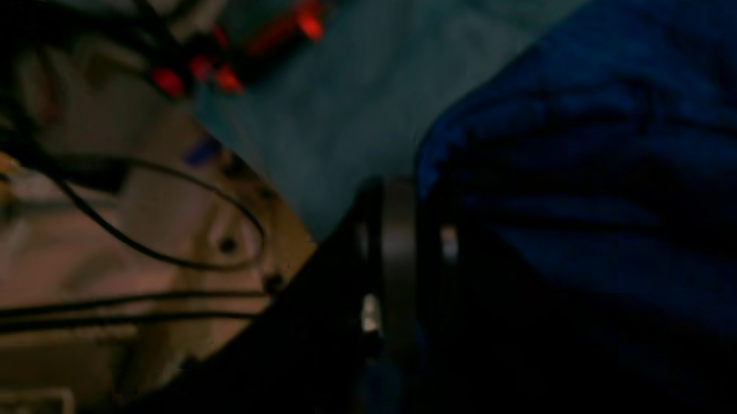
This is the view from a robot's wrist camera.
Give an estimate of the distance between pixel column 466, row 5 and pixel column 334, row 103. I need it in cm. 11.2cm
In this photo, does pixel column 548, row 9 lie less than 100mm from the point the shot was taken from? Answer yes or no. no
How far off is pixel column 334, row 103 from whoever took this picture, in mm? 315mm
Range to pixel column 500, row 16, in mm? 233mm
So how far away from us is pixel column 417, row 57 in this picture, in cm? 26.9cm
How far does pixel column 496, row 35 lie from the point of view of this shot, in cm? 23.3cm
